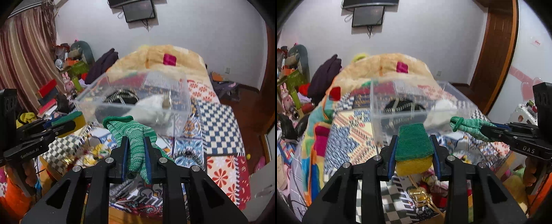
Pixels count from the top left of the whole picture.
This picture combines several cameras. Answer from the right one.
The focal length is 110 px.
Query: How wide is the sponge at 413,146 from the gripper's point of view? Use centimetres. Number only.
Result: 3.5
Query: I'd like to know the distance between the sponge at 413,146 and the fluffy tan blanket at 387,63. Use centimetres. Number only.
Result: 66.6
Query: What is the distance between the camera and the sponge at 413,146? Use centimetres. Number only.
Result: 9.5
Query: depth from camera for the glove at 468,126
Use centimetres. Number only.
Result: 16.2
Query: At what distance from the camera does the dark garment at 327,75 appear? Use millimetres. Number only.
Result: 505
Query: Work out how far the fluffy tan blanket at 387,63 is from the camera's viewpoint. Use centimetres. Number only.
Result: 63.4
